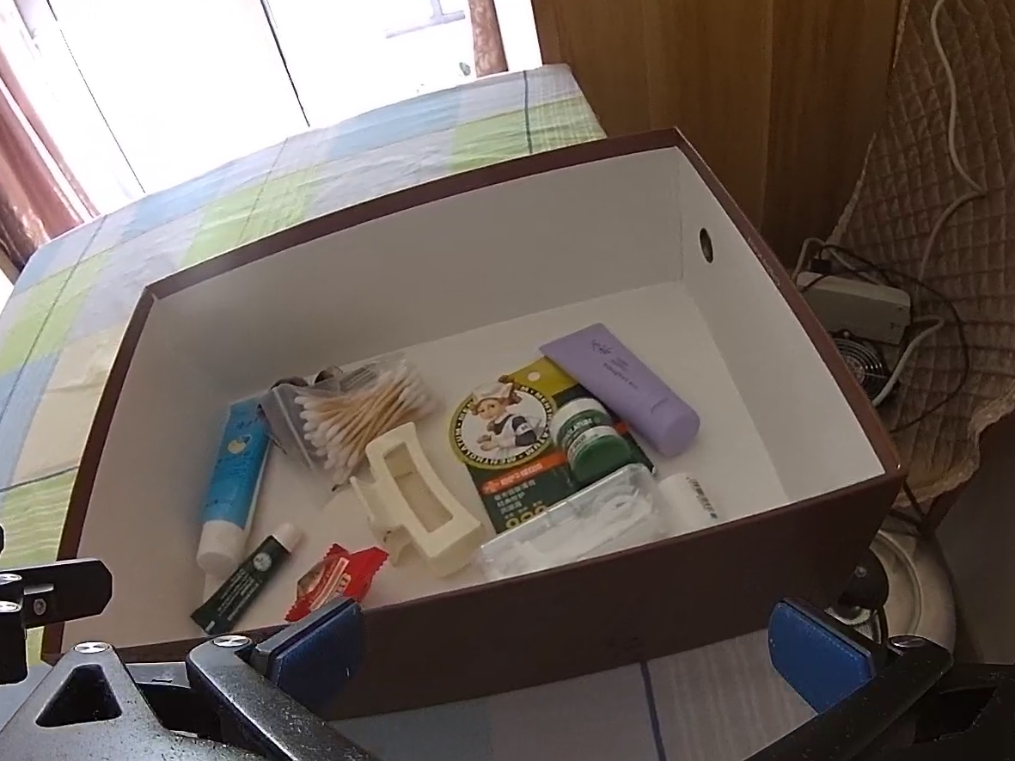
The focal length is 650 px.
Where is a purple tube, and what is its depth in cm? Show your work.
Pixel: (624, 387)
Edge pixels: (607, 406), (644, 363)
Apparent size = √((644 - 607)² + (406 - 363)²) = 57 px
Actual size ≈ 3.2 cm
Distance = focal length × actual size / apparent size = 650 × 3.2 / 57 = 36.5 cm
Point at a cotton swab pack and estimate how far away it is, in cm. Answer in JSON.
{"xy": [356, 413], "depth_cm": 35.7}
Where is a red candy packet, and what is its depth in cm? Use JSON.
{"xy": [330, 576], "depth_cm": 29.1}
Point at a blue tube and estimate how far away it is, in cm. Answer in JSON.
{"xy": [231, 473], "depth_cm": 36.4}
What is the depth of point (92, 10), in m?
1.228
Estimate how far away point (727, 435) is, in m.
0.349
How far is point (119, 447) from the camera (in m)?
0.290
